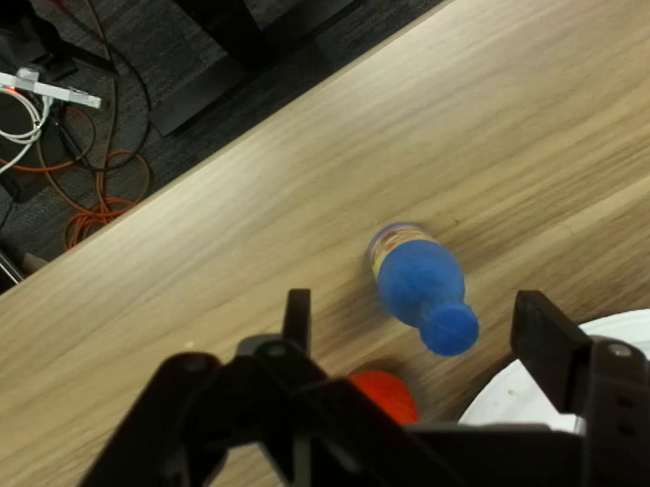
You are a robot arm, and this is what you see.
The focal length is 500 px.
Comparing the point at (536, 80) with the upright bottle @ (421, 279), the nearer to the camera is the upright bottle @ (421, 279).
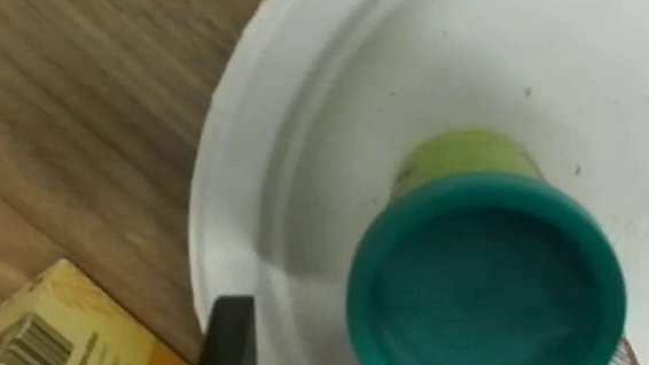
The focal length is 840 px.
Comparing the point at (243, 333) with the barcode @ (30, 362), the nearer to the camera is the point at (243, 333).
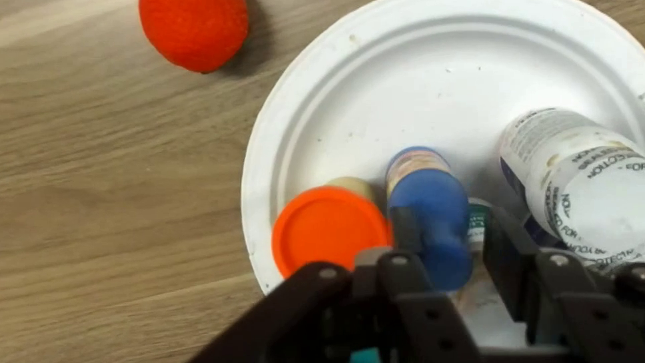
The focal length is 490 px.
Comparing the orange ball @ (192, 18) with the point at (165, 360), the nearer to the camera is the orange ball @ (192, 18).
